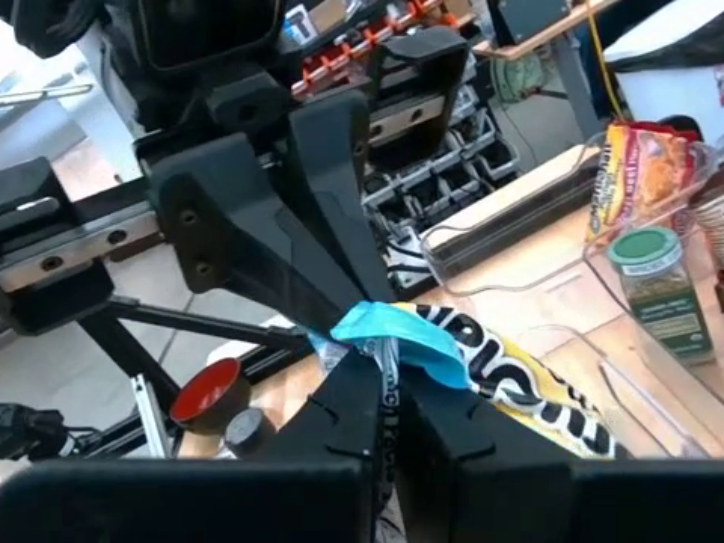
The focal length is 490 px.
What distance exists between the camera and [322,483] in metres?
0.03

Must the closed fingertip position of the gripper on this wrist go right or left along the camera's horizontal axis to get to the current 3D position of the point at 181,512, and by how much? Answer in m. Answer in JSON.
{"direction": "left", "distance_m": 0.016}

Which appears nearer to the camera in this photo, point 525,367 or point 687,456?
point 525,367

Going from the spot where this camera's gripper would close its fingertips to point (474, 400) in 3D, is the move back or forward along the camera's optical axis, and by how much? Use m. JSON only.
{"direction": "back", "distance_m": 0.035}

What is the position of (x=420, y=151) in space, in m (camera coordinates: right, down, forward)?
(0.026, -0.054, 0.222)

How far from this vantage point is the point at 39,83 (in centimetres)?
425.8

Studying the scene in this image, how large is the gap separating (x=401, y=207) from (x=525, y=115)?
6.009 ft

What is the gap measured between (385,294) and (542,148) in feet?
10.51

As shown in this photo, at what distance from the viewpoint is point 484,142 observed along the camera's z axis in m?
2.27

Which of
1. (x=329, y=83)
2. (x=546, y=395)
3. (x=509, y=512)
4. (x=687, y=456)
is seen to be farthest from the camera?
(x=329, y=83)

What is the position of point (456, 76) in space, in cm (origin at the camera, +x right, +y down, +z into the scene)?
(3.6, -7.6, 19.3)

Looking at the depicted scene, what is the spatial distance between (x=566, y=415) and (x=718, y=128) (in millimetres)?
2373

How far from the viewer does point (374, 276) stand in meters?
0.14

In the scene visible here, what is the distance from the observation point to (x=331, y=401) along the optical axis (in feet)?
0.24

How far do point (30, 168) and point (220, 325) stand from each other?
578 mm

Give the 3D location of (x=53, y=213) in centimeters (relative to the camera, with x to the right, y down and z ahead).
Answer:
(-9.3, -1.8, 14.0)

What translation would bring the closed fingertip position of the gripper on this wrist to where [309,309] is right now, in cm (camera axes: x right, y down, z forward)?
(-1.8, -0.8, 3.1)

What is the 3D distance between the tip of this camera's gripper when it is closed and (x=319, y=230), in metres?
0.05

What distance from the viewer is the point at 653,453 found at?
353mm

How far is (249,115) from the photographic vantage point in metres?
0.16

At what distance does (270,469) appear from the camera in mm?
34

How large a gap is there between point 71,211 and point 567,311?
480mm

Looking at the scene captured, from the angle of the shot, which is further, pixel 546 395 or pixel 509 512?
pixel 546 395

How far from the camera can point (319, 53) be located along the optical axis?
2182 millimetres

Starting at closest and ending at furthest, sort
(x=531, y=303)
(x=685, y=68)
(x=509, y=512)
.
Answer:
(x=509, y=512)
(x=531, y=303)
(x=685, y=68)

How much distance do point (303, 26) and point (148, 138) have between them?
227.6cm

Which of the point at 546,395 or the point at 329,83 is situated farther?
the point at 329,83
